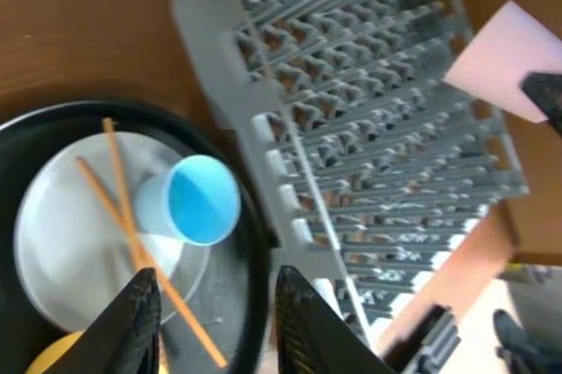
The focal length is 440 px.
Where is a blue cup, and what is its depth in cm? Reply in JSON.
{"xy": [189, 197], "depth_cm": 41.0}
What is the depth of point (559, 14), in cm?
71.5
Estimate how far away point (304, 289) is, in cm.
8.1
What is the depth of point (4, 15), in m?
0.398
